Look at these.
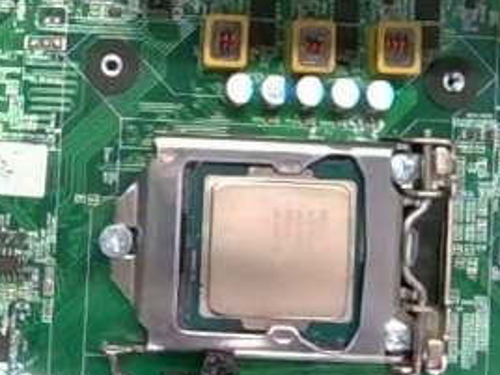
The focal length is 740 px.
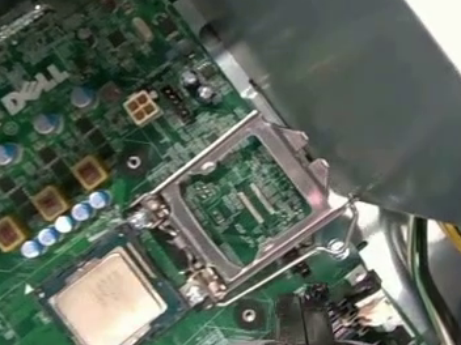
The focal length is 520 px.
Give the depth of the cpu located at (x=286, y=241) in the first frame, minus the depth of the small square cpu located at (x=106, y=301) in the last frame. -3.6 cm
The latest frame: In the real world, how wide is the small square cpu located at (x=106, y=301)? 3.4 cm
